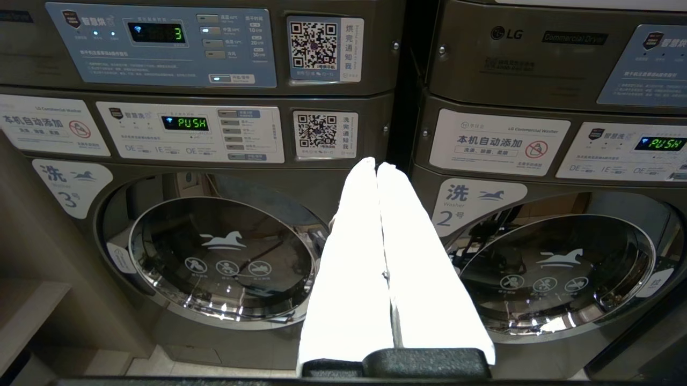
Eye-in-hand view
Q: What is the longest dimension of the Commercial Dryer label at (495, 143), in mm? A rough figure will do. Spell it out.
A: One hundred ninety-four millimetres
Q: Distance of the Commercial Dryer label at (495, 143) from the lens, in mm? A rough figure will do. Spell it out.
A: Five hundred fifty-six millimetres
